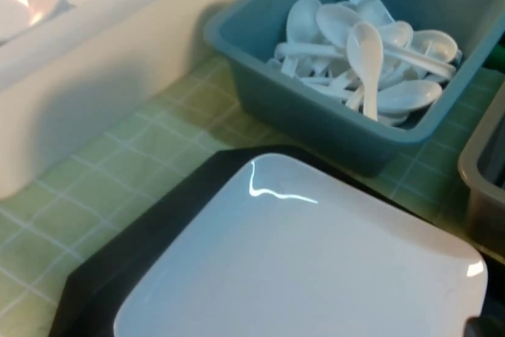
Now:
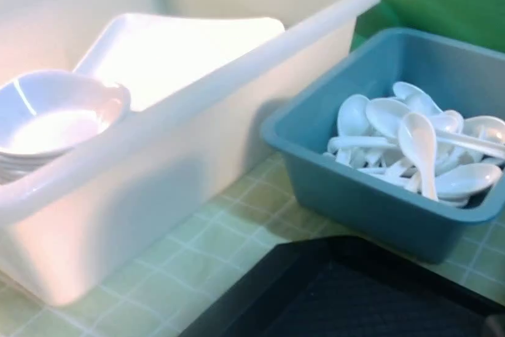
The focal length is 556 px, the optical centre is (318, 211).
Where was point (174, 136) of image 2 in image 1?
[112, 32]
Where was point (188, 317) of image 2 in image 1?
[127, 217]
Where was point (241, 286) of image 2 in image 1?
[180, 190]
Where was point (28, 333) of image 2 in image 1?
out of view
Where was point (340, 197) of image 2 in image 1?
[283, 106]
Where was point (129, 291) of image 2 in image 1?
[67, 188]
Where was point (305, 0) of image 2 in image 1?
out of view
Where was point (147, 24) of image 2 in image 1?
out of view
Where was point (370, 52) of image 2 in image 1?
out of view
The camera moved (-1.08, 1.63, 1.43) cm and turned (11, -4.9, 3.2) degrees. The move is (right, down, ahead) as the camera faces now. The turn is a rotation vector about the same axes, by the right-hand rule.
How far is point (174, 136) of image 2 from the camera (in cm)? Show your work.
Match in image 1: (112, 32)
Lens distortion: small
With the camera's turn undone = (112, 32) rotated by (-11, 4.9, -3.2) degrees = (165, 157)
Disparity in y = 157 - 136 = 21 px
Pixels from centre = 157 - 211 = -54 px
Depth = (focal length * move down - pixels from centre * move ahead) / disparity = (556 * 1.63 - (-54) * 1.43) / 21 = (906.28 - (-77.22)) / 21 = 983.5 / 21 = 46.8 cm
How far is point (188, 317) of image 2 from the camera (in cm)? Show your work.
Match in image 1: (127, 217)
Lens distortion: small
With the camera's turn undone = (127, 217) rotated by (-11, 4.9, -3.2) degrees = (179, 333)
Disparity in y = 333 - 317 = 16 px
Pixels from centre = 333 - 211 = 122 px
Depth = (focal length * move down - pixels from centre * move ahead) / disparity = (556 * 1.63 - 122 * 1.43) / 16 = (906.28 - 174.46) / 16 = 731.82 / 16 = 45.7 cm
